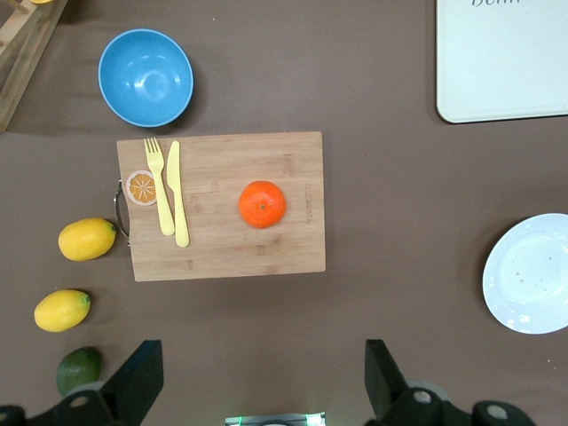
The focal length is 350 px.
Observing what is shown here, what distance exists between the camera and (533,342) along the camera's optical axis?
25.70 inches

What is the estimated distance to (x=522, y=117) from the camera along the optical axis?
57.7 cm

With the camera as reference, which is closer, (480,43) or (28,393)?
(480,43)

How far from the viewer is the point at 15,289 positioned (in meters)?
0.59

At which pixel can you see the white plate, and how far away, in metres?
(532, 274), 0.626 metres

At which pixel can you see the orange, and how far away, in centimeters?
(262, 202), 51.7 centimeters

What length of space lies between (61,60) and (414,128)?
1.898 ft

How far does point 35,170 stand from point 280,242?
422mm

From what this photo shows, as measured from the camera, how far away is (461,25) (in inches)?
21.63

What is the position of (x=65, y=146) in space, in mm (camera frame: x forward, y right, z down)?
(558, -363, -114)

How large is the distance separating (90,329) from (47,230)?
0.627ft

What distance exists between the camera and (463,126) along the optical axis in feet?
1.90

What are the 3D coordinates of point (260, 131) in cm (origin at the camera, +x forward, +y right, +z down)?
(56.7, -4.3, -14.0)

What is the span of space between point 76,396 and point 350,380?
62.9 centimetres

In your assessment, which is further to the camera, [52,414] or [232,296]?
[232,296]

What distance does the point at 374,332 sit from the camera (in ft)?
2.08

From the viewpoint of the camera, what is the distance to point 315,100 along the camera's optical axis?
0.56 meters

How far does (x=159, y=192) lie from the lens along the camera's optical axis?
55.8cm
